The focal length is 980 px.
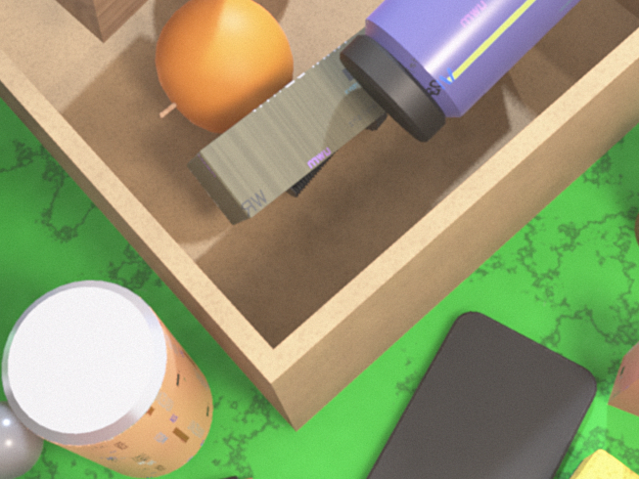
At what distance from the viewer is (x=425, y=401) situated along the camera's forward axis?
0.478m

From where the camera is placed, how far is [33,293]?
517 millimetres

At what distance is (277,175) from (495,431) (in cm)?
16.1

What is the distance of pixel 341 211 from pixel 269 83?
0.259 feet

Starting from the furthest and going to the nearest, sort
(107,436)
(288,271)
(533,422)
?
(288,271)
(533,422)
(107,436)

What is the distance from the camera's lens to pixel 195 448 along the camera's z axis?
0.471 meters

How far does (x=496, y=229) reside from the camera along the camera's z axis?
0.466 metres

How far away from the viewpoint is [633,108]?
489 mm

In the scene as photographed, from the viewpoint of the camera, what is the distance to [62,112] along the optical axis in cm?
54.9

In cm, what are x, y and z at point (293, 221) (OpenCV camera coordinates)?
(-1.4, -1.0, 51.9)

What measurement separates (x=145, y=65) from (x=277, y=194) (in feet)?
0.508

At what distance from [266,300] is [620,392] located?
17.7 centimetres

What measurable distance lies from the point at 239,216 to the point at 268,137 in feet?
0.131

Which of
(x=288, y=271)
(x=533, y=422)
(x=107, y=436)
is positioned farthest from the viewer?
(x=288, y=271)

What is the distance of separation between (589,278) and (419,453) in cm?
12.6

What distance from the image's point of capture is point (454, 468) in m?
0.466

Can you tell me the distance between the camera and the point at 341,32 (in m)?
0.556

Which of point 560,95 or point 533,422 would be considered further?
point 560,95

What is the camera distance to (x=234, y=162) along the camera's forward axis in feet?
1.460

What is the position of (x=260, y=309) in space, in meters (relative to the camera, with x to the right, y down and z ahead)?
(-0.030, 0.036, 0.504)

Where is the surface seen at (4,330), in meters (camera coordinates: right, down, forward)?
(-0.166, 0.048, 0.511)

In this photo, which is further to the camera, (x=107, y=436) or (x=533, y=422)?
(x=533, y=422)
